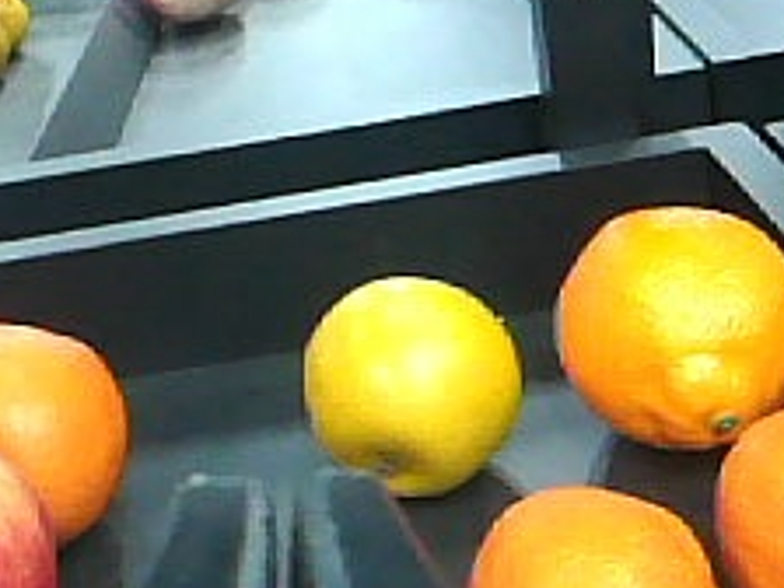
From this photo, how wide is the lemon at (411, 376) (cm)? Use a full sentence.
The lemon at (411, 376) has a width of 8 centimeters.
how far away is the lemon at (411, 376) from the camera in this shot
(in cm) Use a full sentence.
Measured from the camera, the lemon at (411, 376) is 64 centimeters away.
